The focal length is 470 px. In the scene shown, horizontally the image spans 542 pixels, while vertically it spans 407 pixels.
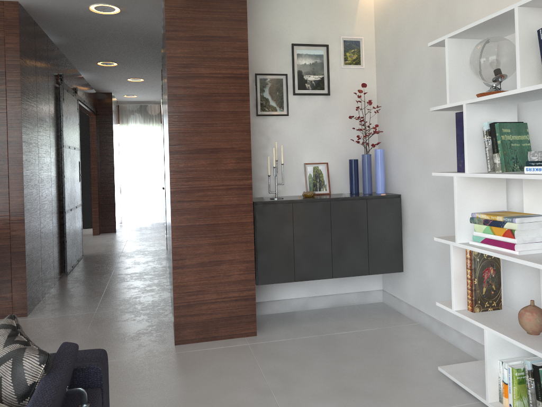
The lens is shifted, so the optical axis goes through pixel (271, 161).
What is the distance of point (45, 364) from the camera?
1297 mm

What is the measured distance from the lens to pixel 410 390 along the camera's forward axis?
239cm

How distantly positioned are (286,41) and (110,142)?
5.69 metres

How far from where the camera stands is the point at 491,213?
2.27m

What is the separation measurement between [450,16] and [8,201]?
140 inches

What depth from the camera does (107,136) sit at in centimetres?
849

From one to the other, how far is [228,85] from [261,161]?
75cm

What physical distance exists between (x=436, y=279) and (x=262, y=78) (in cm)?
194

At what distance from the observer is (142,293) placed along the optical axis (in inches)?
172

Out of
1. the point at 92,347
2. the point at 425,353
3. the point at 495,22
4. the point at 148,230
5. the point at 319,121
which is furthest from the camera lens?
the point at 148,230

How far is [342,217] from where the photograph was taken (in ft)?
11.2

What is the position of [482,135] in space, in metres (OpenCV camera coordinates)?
(1.05, -0.13, 2.32)

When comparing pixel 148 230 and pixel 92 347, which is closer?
pixel 92 347

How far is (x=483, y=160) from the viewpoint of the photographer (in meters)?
2.32

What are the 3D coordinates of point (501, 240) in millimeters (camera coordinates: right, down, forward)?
(1061, 361, 2152)

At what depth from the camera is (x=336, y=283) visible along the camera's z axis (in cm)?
381

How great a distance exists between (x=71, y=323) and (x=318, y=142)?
7.80 feet

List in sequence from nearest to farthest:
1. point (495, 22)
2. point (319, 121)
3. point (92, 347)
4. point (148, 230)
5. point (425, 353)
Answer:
point (495, 22)
point (425, 353)
point (92, 347)
point (319, 121)
point (148, 230)

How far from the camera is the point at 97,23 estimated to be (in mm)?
4421

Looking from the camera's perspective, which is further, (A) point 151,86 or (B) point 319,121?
(A) point 151,86

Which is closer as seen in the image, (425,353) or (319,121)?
(425,353)

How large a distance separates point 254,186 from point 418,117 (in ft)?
4.34

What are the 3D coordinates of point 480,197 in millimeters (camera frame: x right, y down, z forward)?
(1084, 187, 2420)
